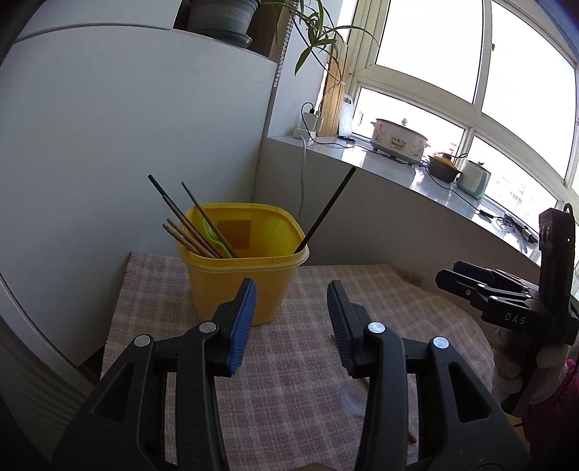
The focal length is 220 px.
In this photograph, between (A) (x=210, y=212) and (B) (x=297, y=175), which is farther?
(B) (x=297, y=175)

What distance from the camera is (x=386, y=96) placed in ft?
3.140

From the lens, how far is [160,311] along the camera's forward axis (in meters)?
0.266

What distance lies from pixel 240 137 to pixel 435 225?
0.482m

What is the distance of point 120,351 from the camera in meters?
0.189

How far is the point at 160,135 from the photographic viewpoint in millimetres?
279

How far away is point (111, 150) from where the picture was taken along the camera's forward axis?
0.213 meters

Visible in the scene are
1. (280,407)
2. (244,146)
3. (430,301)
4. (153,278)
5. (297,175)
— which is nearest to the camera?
(280,407)

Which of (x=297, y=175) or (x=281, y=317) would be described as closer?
(x=281, y=317)

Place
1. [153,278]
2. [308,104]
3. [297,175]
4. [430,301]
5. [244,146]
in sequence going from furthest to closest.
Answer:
[308,104] → [297,175] → [244,146] → [430,301] → [153,278]

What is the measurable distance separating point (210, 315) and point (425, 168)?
3.466ft

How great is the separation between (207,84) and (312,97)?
450 millimetres

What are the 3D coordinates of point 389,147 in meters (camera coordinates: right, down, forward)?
(0.409, -0.334, 0.811)

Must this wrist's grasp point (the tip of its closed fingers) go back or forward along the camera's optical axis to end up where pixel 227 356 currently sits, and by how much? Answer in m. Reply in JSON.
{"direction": "back", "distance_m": 0.069}

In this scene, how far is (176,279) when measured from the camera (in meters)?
0.322

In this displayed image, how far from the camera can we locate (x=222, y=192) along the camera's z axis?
0.491 m

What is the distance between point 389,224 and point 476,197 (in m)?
0.665

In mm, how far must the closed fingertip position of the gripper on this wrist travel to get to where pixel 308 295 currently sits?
252

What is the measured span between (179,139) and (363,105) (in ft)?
3.502

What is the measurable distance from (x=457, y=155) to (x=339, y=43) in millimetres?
810

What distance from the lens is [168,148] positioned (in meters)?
0.305

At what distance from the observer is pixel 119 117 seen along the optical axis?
0.201m

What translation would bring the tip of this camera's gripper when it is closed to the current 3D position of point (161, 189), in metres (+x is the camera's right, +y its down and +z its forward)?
(-0.128, -0.075, 0.067)

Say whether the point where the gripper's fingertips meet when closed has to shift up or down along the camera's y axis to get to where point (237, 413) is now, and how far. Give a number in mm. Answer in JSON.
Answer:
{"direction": "down", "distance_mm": 170}

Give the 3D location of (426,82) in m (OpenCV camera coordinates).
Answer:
(0.702, -0.753, 0.798)

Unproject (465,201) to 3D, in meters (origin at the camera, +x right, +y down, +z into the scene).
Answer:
(0.595, -0.093, 0.579)

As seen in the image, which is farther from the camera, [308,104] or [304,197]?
[308,104]
